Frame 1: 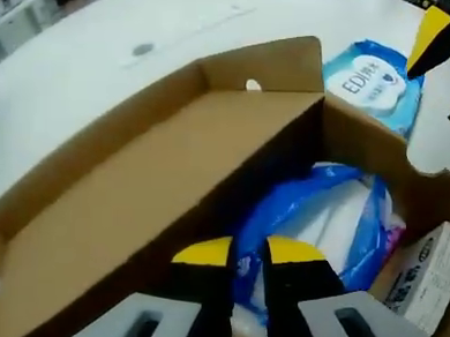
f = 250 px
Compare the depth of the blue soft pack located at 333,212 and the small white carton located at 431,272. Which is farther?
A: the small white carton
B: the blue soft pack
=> B
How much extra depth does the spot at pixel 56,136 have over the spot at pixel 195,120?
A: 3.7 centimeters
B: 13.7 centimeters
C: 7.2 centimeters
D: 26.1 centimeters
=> C
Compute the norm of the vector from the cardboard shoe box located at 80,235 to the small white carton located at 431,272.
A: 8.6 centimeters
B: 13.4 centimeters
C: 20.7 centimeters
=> C
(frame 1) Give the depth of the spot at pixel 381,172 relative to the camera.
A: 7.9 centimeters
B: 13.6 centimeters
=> B
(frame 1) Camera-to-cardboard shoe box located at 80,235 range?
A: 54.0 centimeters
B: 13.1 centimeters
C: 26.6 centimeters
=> B
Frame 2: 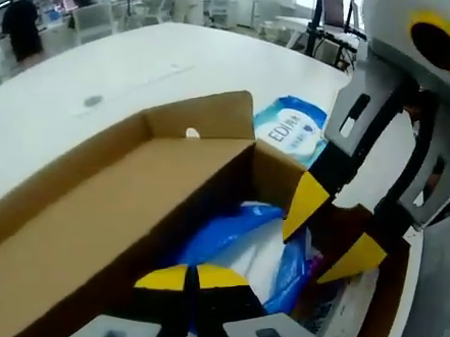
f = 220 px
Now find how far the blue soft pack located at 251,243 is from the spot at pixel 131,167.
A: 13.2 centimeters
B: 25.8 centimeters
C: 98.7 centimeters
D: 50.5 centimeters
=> A
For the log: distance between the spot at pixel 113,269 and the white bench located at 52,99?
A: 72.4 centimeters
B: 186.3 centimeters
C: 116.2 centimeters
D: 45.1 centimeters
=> D
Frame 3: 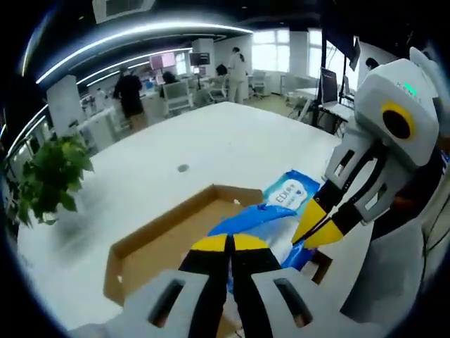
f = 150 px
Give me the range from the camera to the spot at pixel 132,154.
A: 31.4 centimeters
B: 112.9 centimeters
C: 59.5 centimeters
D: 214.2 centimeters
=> C
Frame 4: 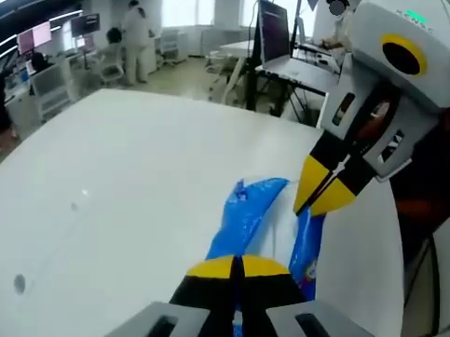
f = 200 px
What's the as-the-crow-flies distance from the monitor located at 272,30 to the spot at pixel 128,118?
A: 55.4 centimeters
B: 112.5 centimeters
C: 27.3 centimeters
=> A
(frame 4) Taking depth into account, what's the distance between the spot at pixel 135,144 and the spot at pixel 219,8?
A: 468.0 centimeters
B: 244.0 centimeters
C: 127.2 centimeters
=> A
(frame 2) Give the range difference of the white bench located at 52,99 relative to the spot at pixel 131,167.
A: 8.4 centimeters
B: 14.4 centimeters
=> B
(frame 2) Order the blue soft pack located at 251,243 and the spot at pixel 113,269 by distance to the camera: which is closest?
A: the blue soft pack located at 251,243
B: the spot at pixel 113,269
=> B
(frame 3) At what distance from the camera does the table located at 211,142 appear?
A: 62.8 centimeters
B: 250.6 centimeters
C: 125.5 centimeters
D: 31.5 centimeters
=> A
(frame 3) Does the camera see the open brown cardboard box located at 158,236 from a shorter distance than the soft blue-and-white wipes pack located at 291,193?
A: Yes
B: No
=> A
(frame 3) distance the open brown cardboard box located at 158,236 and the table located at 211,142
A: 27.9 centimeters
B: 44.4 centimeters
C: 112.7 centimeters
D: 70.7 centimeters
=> B
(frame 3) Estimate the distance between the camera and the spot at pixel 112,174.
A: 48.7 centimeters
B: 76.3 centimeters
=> A
